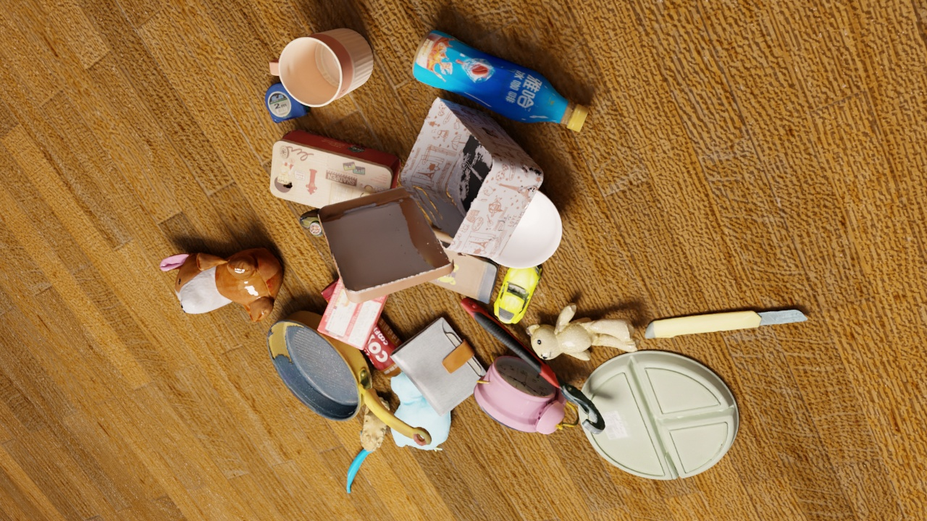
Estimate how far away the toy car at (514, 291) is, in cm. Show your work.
Opposite edges: (526, 268), (504, 323)
True size ≈ 8.5 cm
Size in pixels = √((526 − 504)² + (323 − 268)²) = 59 px
Focal length ≈ 660 px
Depth = focal length × true size / size in pixels = 660 × 8.5 / 59 = 95.1 cm
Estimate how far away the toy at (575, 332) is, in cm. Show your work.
Opposite edges: (531, 344), (632, 324)
True size ≈ 14.4 cm
Size in pixels = √((632 − 531)² + (344 − 324)²) = 103 px
Depth = focal length × true size / size in pixels = 660 × 14.4 / 103 = 92.3 cm
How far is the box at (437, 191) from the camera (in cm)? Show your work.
Opposite edges: (319, 218), (542, 171)
True size ≈ 28.0 cm
Size in pixels = √((542 − 319)² + (218 − 171)²) = 228 px
Depth = focal length × true size / size in pixels = 660 × 28.0 / 228 = 81.1 cm
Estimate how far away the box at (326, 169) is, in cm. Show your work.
Opposite edges: (272, 154), (397, 186)
True size ≈ 18.1 cm
Size in pixels = √((397 − 272)² + (186 − 154)²) = 129 px
Depth = focal length × true size / size in pixels = 660 × 18.1 / 129 = 92.6 cm
